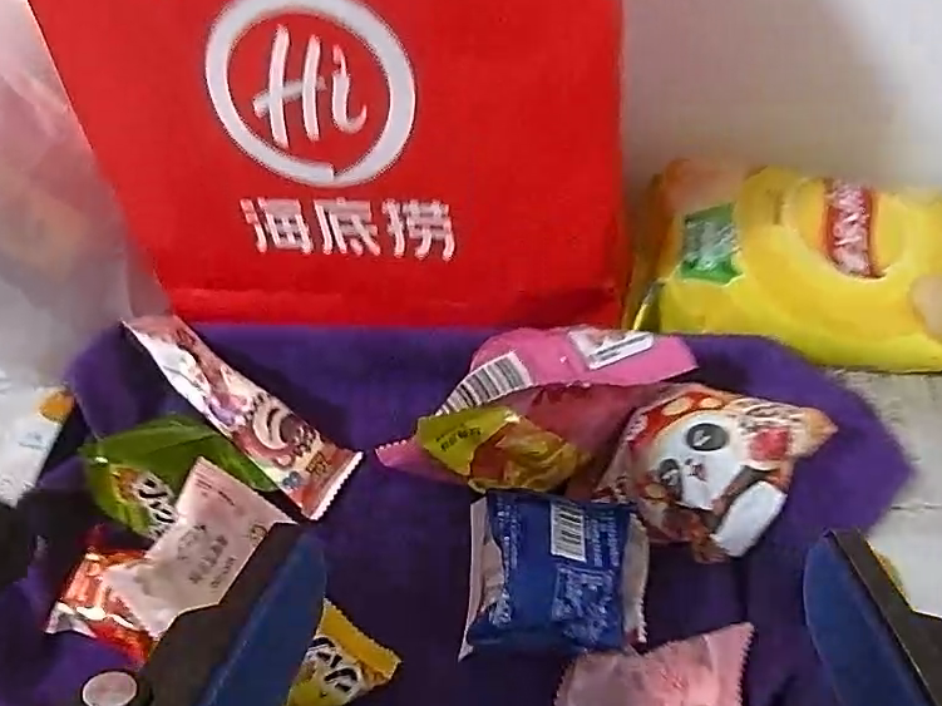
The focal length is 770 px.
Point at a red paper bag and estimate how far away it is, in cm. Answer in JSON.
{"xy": [350, 48], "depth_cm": 24.5}
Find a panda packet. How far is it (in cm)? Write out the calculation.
Location: (714, 474)
Opposite edges: (638, 410), (783, 505)
Apparent size = √((783 - 638)² + (505 - 410)²) = 173 px
True size ≈ 6.3 cm
Depth = focal length × true size / apparent size = 770 × 6.3 / 173 = 28.0 cm
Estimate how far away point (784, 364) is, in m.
0.314
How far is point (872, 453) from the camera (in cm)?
29.5
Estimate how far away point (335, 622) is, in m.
0.261
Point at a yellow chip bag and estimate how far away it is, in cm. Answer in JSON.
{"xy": [814, 261], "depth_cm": 34.6}
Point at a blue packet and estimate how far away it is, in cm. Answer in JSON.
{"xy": [551, 574], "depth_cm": 24.4}
